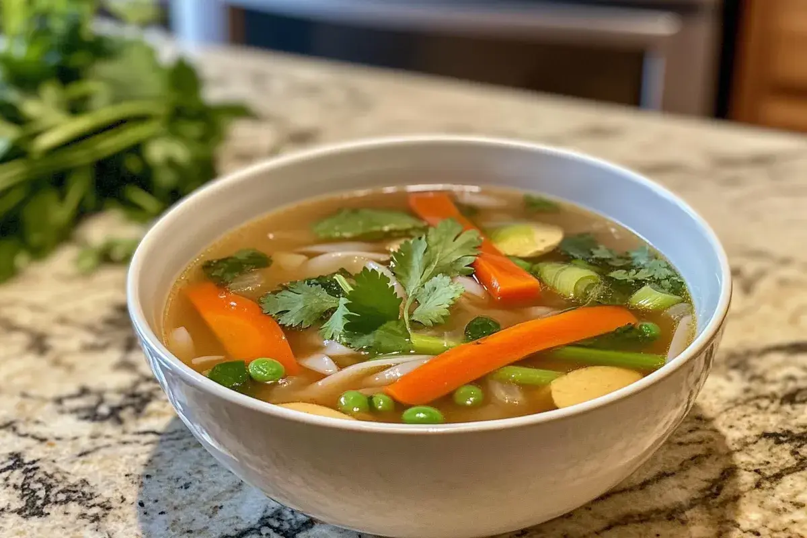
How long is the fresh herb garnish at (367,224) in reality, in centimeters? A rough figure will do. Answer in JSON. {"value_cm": 4}
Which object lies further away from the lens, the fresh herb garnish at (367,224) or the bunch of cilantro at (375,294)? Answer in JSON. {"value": "fresh herb garnish"}
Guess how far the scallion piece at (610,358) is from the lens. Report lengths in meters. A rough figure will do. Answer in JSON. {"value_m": 0.32}
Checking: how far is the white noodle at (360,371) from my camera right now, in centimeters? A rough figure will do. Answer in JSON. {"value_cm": 33}
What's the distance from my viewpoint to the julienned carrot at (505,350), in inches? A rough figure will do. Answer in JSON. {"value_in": 13}
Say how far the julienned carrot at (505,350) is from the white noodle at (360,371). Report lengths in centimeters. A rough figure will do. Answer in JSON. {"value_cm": 4}
